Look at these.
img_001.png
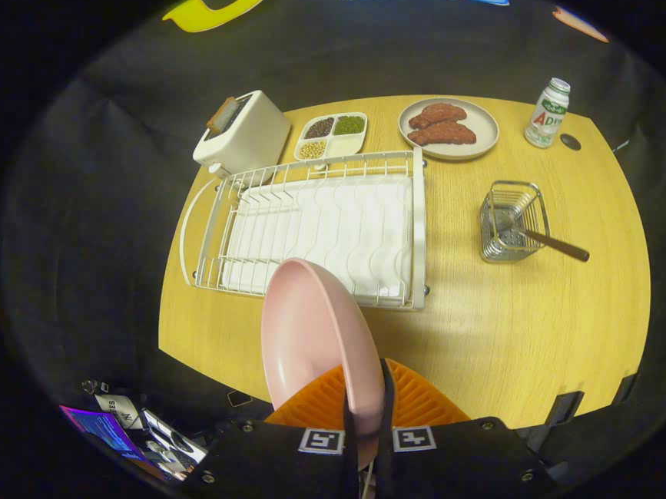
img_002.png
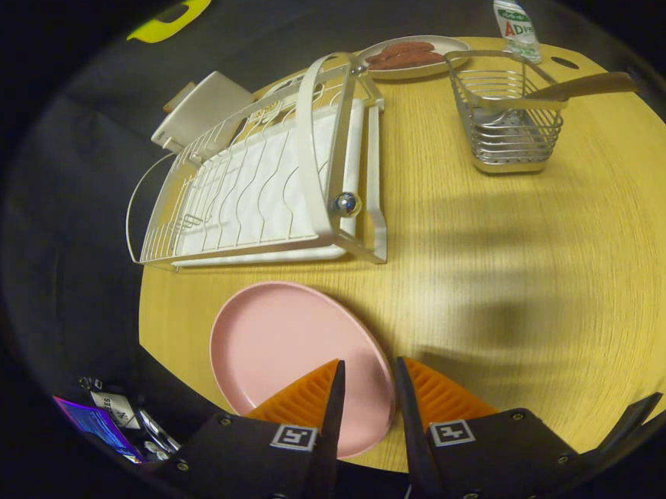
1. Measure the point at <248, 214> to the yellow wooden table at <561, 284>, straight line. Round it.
0.35m
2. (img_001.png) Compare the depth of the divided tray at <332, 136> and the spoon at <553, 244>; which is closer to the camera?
The spoon
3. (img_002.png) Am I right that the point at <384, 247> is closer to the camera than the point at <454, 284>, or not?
No
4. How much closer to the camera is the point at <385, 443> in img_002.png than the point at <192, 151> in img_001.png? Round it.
0.70m
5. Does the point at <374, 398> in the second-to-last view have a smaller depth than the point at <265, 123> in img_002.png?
Yes
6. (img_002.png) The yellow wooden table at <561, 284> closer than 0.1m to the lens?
No
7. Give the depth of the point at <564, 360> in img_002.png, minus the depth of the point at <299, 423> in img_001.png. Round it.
0.03m
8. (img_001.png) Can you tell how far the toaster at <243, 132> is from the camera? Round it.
0.41m
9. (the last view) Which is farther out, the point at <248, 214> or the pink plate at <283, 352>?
The point at <248, 214>
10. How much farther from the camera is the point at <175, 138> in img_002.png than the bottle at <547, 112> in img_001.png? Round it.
0.12m
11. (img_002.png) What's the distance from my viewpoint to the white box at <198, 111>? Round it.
0.36m
